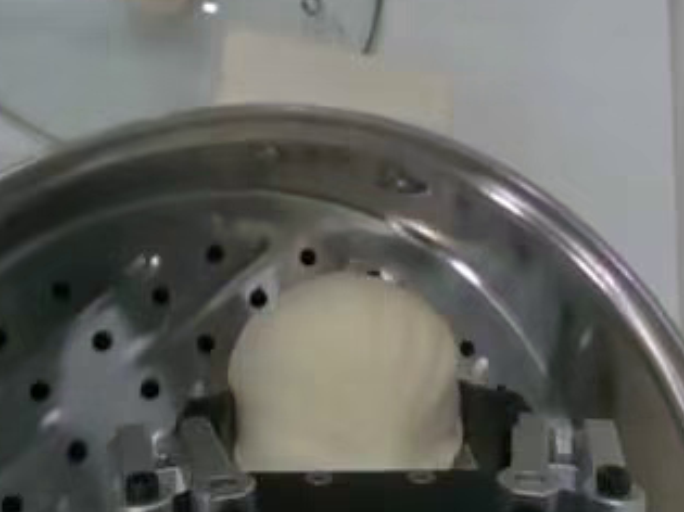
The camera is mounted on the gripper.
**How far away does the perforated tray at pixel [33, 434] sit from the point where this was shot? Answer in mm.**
about 230 mm

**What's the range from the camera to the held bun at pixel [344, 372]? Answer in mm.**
about 226 mm

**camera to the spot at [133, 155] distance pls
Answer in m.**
about 0.227 m

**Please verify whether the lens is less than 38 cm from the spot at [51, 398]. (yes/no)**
yes

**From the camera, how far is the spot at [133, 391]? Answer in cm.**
about 24.7 cm

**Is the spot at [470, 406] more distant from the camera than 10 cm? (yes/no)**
yes

